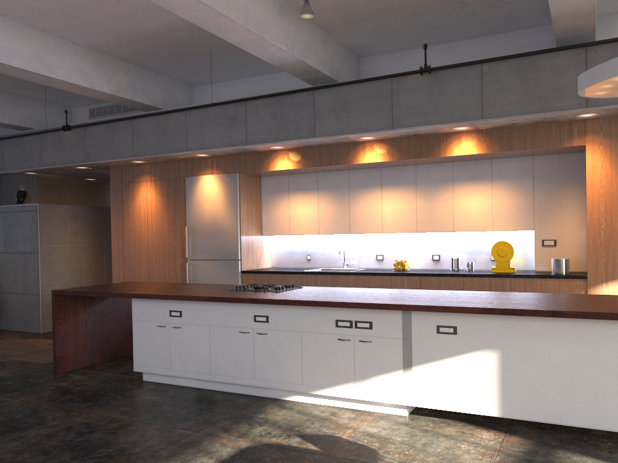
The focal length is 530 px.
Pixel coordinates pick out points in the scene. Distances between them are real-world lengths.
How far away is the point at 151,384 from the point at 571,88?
522cm

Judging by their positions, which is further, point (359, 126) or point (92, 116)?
point (92, 116)

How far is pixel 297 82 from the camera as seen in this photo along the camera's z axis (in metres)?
7.82

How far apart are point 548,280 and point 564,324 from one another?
6.98 feet

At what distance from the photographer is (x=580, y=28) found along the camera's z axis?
5.12m

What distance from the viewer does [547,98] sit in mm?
5389

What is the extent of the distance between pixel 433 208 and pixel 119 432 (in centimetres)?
451

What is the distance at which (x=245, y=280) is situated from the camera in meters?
7.63

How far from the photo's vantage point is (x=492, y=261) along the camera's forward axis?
6.89m

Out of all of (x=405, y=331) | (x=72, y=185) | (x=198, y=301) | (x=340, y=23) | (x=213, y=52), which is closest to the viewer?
(x=405, y=331)

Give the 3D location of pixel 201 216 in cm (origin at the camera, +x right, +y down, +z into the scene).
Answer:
(-192, -40, 786)

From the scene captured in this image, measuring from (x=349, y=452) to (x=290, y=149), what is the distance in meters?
4.51

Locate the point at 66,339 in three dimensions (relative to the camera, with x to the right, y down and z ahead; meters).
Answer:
(-3.08, 1.11, 6.20)

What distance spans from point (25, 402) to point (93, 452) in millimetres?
1698

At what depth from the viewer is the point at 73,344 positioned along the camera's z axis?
6.29m

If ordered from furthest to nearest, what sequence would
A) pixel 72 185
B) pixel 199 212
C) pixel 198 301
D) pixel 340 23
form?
1. pixel 72 185
2. pixel 199 212
3. pixel 340 23
4. pixel 198 301

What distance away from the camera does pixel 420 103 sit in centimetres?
596

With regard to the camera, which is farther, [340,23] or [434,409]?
[340,23]

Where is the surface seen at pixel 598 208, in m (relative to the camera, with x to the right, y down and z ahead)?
(2.81, -0.36, 5.64)

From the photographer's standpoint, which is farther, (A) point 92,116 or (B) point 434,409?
(A) point 92,116

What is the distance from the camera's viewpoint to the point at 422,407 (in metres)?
4.67

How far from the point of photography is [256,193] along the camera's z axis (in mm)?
7995

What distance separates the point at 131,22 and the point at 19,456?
15.0 feet
